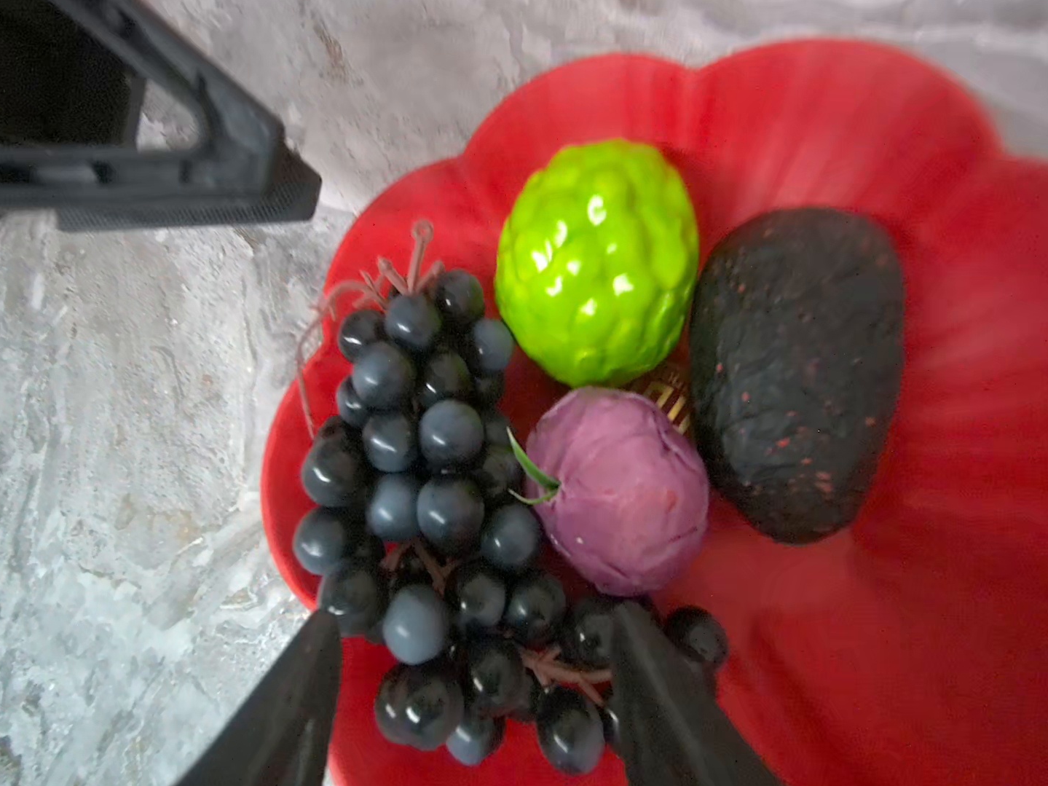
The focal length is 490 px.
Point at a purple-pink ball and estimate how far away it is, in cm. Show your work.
Location: (622, 489)
Edges: (554, 547), (679, 432)
Span in pixels = √((679 − 554)² + (547 − 432)²) = 170 px
True span ≈ 4.6 cm
Depth = focal length × true span / span in pixels = 490 × 4.6 / 170 = 13.3 cm
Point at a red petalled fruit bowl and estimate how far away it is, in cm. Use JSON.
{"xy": [1015, 379], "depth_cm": 13.2}
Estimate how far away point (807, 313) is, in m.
0.127
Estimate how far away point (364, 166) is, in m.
0.281
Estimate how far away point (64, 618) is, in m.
0.245
